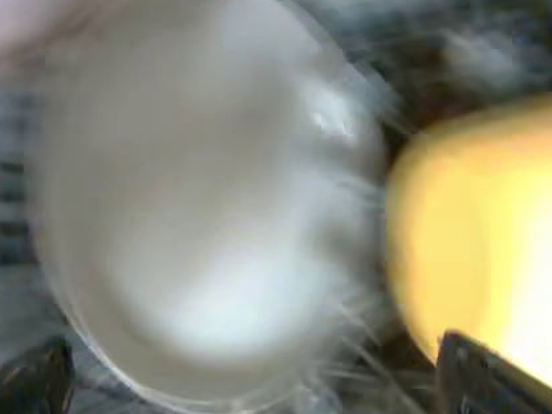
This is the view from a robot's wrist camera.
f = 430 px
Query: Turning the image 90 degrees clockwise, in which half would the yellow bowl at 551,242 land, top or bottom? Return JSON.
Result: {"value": "bottom"}
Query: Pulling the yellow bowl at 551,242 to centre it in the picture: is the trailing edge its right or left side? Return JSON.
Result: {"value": "right"}
